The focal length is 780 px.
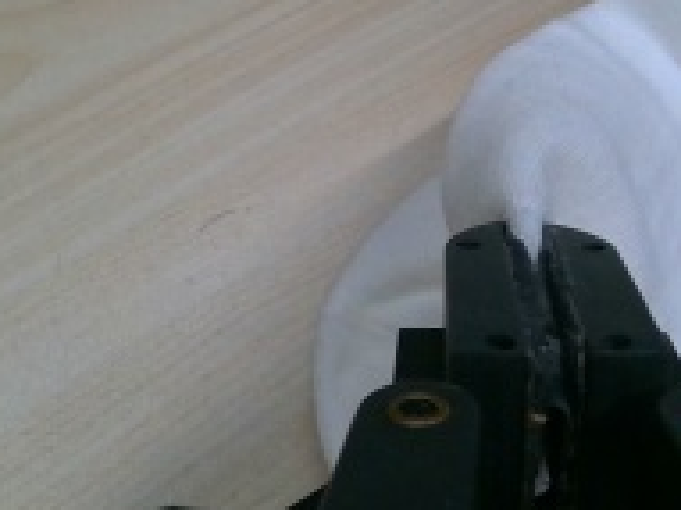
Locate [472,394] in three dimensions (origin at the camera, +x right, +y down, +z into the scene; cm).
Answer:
(1.3, 1.4, 7.7)

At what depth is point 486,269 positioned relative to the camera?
9.1 centimetres

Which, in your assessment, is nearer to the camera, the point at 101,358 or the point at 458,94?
the point at 101,358

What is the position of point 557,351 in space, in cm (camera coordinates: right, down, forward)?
(2.4, 1.1, 8.3)

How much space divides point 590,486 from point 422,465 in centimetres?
2.2

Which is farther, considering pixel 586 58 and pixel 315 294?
pixel 315 294

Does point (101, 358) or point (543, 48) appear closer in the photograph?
point (543, 48)

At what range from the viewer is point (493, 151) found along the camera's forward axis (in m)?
0.107

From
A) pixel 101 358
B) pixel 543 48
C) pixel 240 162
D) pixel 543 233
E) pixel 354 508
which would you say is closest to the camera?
pixel 354 508

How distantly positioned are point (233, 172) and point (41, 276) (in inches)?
1.76

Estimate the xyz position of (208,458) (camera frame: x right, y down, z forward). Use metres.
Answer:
(-0.023, 0.037, 0.146)

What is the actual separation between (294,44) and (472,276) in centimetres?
12.8

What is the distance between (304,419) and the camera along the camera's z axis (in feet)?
0.497

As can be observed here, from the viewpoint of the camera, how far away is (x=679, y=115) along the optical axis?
0.149 m

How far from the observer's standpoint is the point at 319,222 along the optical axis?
0.175 m

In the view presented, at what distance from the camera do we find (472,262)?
0.092m

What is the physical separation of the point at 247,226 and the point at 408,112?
0.171 ft

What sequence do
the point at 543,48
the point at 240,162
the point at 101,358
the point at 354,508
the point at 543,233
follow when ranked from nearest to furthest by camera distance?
1. the point at 354,508
2. the point at 543,233
3. the point at 543,48
4. the point at 101,358
5. the point at 240,162

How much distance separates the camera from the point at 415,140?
190 mm

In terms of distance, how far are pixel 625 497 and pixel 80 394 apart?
0.350ft

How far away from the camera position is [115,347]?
0.510ft

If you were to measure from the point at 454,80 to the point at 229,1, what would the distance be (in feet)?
0.202

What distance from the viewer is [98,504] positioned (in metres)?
0.141
